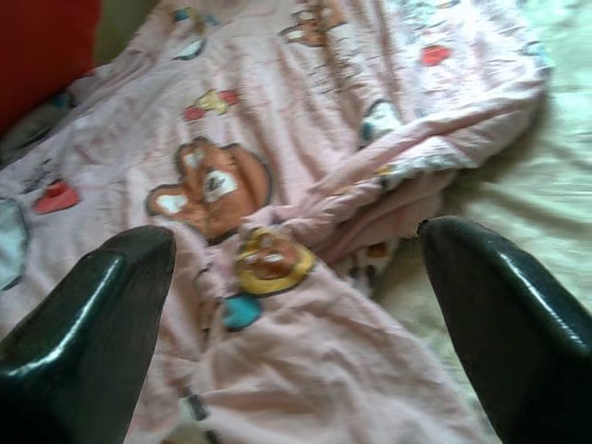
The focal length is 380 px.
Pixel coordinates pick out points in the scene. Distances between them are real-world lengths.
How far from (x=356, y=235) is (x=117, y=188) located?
1.242ft

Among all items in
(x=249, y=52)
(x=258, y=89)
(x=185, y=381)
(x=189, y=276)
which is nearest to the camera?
(x=185, y=381)

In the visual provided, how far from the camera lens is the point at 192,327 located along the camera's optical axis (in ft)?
1.27

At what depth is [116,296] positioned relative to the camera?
0.07 meters

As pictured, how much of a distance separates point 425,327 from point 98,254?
349mm

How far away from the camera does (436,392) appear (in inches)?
11.17

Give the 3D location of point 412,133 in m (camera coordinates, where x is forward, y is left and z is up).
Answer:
(0.436, -0.142, 0.100)

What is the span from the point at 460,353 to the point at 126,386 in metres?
0.07

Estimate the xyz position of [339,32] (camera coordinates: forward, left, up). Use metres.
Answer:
(0.718, -0.093, 0.363)

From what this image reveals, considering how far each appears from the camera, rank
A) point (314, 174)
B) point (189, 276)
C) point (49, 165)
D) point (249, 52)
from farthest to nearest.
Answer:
point (249, 52)
point (49, 165)
point (314, 174)
point (189, 276)

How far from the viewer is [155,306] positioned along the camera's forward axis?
8.9 cm

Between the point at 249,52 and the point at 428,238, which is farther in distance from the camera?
the point at 249,52

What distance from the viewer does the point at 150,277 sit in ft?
0.27

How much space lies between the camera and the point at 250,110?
628mm

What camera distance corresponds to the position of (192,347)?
378 mm

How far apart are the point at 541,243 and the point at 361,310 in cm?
24.3

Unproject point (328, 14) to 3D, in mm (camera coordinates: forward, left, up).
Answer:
(787, -78, 437)

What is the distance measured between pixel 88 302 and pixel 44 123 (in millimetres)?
870

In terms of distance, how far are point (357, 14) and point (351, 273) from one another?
0.64m

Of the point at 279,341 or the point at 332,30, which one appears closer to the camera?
the point at 279,341

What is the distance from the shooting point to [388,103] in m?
0.55

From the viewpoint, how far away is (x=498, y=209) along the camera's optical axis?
1.429 feet

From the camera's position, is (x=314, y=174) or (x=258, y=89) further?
(x=258, y=89)
